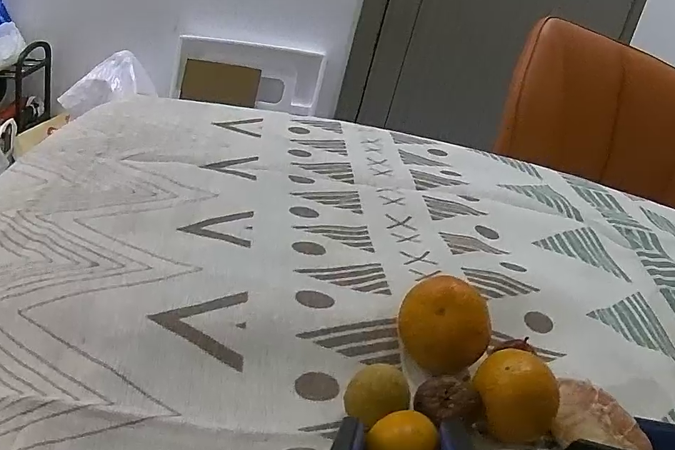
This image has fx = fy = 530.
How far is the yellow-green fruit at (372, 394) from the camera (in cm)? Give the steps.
Actual size ~ 2.6 cm
Endpoints: (345, 409), (404, 378)
Size in the image = sqrt((404 - 345)**2 + (409 - 378)**2) = 67 px
Distance from the camera = focal length * actual size / size in the image = 530 * 2.6 / 67 = 20.6 cm
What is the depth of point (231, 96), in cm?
150.1
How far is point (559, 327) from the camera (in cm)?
29.7
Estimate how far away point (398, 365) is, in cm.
24.4
